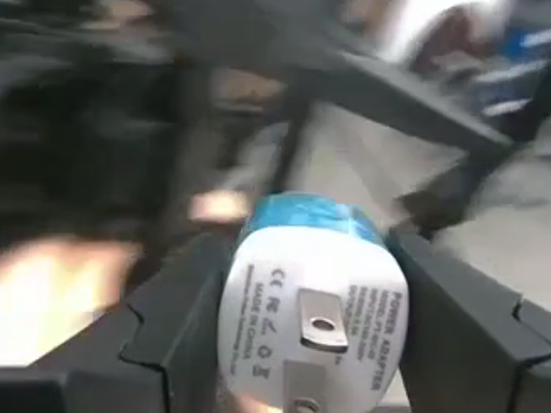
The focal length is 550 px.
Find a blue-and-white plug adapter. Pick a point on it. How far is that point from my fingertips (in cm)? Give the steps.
Where the fingertips would meet: pixel (309, 257), depth ≈ 11.0 cm
Blue-and-white plug adapter: pixel (312, 319), depth ≈ 8.2 cm
Forward = object depth - fingertip depth = 8.2 - 11.0 = -2.8 cm
Right of the fingertips ≈ -0.2 cm
Down from the fingertips ≈ 0.5 cm
Straight-line distance = sqrt(forward^2 + right^2 + down^2) = sqrt((-2.8)^2 + (-0.2)^2 + 0.5^2) = 2.9 cm
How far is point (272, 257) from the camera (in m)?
0.087
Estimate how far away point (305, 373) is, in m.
0.087
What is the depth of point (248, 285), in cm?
8.7
